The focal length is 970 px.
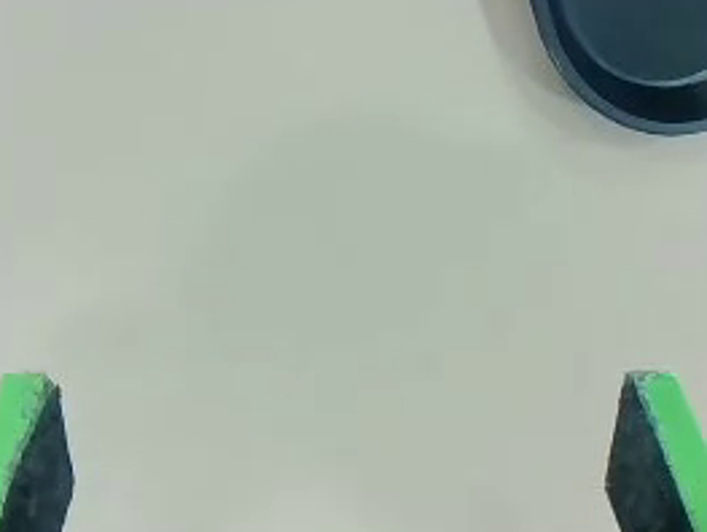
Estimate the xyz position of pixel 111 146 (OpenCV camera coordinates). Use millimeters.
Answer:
(-77, -38, 300)

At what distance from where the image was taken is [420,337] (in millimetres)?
354

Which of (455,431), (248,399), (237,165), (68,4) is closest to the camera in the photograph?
(68,4)

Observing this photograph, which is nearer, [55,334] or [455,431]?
[55,334]

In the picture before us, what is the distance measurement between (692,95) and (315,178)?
0.137 m

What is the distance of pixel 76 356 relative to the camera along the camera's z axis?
32.9cm

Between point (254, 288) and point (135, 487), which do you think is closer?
point (254, 288)

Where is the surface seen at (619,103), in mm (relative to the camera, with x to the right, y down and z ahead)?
(91, -55, 318)

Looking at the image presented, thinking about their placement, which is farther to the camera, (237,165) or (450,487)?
(450,487)

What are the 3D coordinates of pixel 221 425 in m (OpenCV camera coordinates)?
(-0.049, 0.059, 0.354)

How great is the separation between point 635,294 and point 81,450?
0.717ft

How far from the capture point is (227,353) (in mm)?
341

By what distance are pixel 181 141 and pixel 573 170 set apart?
0.138 m

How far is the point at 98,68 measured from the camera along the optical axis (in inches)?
11.38

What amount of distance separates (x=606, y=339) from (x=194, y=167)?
0.573ft

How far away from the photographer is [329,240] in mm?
330

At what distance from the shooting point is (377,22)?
0.988 ft

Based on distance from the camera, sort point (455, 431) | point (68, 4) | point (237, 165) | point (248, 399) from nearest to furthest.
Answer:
1. point (68, 4)
2. point (237, 165)
3. point (248, 399)
4. point (455, 431)

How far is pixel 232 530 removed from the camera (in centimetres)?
37.5

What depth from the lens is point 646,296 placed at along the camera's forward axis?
36.9 cm

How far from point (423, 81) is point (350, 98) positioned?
25 mm

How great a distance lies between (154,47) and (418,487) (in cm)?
20.3

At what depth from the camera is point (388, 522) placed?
390mm
